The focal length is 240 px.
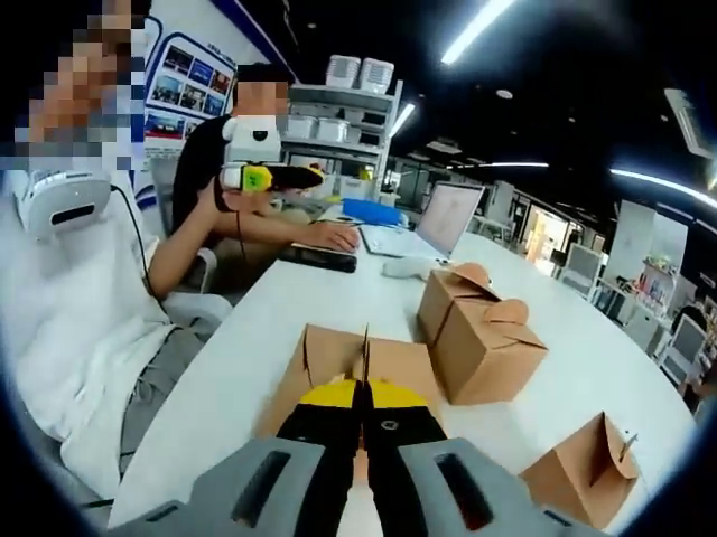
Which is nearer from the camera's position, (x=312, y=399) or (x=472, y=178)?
(x=312, y=399)

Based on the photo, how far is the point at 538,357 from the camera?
0.619 feet

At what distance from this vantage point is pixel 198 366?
188mm

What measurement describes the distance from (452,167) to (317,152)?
421.3cm

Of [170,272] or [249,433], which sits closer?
[249,433]

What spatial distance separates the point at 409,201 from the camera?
19.032ft

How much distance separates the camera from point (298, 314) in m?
0.32

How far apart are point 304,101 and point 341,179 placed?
1107mm

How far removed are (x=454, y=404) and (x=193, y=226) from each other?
466 millimetres

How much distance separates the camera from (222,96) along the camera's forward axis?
134.9cm

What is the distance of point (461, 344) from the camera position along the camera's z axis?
0.23 metres

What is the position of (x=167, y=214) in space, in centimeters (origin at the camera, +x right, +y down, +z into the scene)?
(-78.2, -22.4, 68.8)

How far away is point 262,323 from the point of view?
0.28 m

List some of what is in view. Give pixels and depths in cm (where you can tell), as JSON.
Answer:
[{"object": "white bench", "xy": [258, 336], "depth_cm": 25.9}, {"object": "brown paper box", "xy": [336, 364]}]

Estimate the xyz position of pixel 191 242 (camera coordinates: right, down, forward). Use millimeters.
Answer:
(-305, -49, 338)

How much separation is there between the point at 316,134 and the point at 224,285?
6.318 feet

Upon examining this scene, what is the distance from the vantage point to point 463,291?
0.29 metres

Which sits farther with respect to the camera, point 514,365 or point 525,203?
point 525,203
